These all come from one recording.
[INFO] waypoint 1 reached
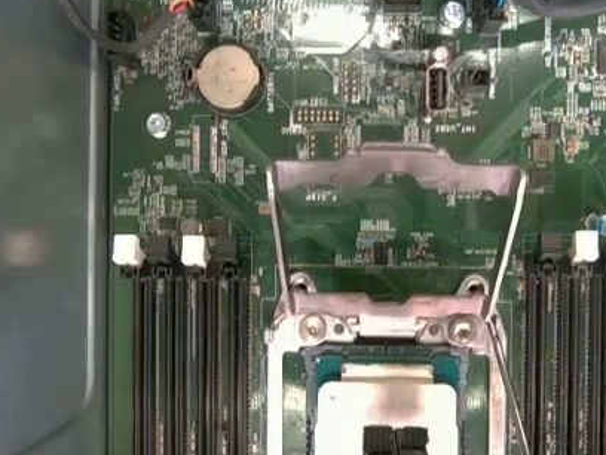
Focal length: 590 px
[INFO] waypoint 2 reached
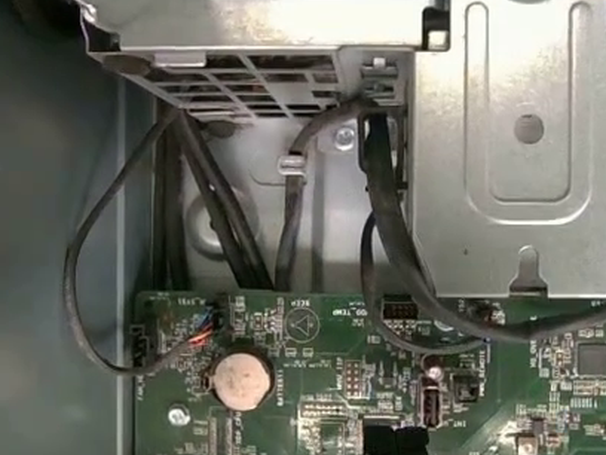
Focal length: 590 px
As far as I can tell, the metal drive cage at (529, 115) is 120 mm from the camera.
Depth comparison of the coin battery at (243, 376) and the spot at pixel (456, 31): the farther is the coin battery at (243, 376).
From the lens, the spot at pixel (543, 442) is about 199 mm away.
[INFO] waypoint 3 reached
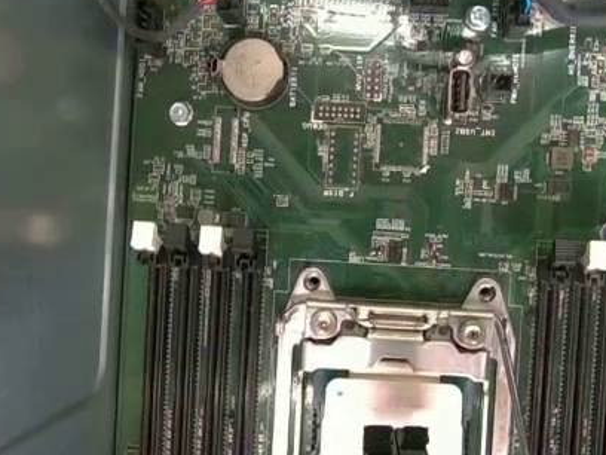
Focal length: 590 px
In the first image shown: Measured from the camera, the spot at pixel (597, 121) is 178 mm away.
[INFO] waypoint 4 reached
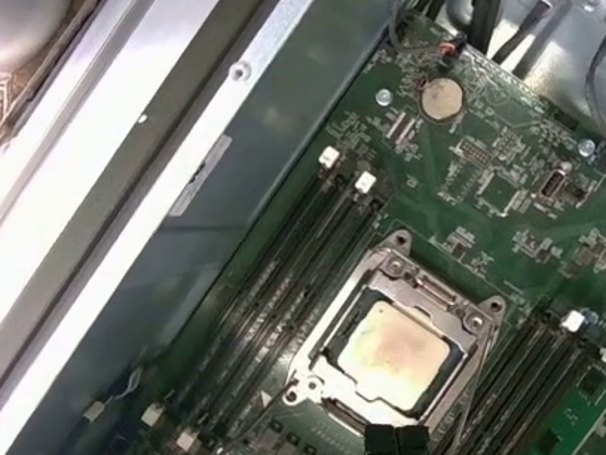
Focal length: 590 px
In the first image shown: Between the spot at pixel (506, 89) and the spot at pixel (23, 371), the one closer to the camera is the spot at pixel (23, 371).
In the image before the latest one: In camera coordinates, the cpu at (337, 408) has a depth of 182 mm.
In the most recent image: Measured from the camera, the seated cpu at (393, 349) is 276 mm away.
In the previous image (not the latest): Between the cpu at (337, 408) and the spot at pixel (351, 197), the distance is 66 mm.
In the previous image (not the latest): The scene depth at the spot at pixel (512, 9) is 175 mm.
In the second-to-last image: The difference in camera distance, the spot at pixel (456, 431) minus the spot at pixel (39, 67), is 26 mm.
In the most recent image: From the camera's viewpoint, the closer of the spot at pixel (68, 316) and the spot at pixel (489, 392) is the spot at pixel (68, 316).
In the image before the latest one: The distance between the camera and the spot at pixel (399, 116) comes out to 187 mm.
